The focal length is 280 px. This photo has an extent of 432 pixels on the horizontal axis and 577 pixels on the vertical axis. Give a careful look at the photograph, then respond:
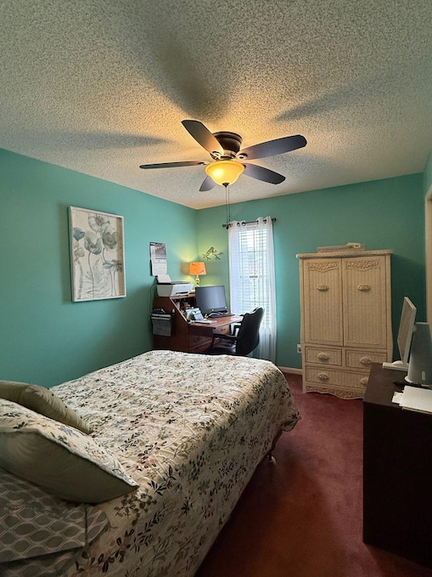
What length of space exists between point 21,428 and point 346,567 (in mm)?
1539

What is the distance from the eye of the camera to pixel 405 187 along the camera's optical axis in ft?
10.1

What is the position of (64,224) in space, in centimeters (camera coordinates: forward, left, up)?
(287, 148, 63)

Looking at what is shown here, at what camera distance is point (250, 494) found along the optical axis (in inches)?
69.5

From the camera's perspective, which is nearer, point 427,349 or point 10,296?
point 427,349

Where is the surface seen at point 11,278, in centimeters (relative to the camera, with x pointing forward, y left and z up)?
(251, 173, 9)

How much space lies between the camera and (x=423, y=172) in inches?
115

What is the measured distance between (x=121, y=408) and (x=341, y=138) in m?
2.52

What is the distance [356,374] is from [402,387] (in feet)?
5.09

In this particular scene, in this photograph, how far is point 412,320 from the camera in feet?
4.78

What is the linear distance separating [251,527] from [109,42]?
2.54m

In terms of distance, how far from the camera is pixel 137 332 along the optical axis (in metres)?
3.60

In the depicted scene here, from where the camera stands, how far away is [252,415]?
1686 mm

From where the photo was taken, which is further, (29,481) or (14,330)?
(14,330)

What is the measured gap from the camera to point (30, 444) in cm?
80

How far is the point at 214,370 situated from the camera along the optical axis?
83.8 inches

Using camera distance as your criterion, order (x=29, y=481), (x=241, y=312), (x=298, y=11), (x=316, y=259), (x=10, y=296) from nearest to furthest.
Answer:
(x=29, y=481) < (x=298, y=11) < (x=10, y=296) < (x=316, y=259) < (x=241, y=312)

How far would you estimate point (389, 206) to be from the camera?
3.18 meters

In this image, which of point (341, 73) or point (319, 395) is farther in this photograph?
point (319, 395)

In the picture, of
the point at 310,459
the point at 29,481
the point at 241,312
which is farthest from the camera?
the point at 241,312

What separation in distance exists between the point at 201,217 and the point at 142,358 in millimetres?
2722

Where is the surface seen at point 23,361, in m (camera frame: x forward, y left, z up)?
(2.58, 1.67, -0.64)

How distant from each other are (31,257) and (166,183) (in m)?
1.59
